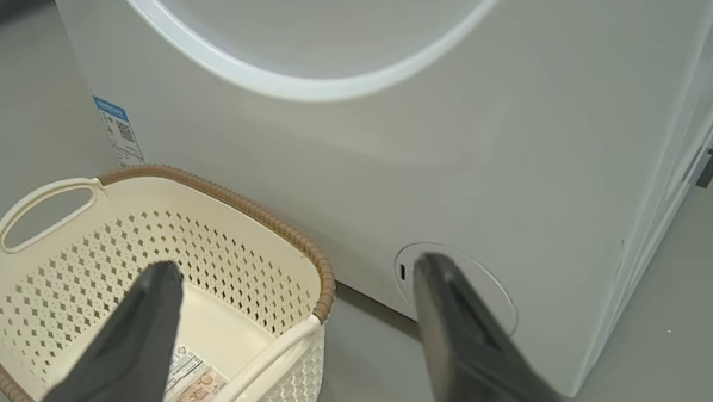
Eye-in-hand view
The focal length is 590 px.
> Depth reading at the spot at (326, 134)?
17.8in.
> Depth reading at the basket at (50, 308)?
20.4in.
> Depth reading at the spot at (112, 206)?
21.3in.
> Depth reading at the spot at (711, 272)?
23.2in.
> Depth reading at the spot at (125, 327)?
3.3in.
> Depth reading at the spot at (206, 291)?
22.9in.
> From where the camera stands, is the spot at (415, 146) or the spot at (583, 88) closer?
The spot at (583, 88).
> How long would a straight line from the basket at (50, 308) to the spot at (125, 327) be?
19.9in.
